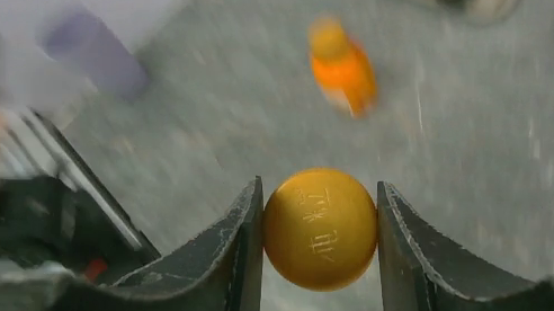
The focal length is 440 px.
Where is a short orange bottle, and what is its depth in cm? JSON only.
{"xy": [343, 72], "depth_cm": 47.3}
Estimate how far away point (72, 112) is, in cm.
70.0
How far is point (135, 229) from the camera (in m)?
0.558
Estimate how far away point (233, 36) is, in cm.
67.2
